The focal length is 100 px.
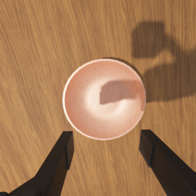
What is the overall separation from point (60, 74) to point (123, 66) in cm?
11.3

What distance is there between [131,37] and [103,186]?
32.2 cm

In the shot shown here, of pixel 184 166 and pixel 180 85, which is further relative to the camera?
pixel 180 85

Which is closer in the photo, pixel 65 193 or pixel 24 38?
pixel 24 38

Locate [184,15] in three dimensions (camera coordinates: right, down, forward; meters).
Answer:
(0.146, -0.139, 0.168)

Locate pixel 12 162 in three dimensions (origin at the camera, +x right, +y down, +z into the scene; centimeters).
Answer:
(-18.4, 14.0, 21.7)

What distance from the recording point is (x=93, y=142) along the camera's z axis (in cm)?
21.2

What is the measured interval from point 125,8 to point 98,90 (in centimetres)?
14.1

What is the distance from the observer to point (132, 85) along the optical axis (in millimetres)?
171

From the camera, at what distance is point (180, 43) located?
176 mm

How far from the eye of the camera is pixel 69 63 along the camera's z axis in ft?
0.59

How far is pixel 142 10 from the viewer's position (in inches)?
6.49

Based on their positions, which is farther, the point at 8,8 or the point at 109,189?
the point at 109,189

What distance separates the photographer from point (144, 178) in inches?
9.19

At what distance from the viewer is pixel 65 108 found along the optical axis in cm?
16.3

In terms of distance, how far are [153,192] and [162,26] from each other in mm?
359

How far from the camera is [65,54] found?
0.18m
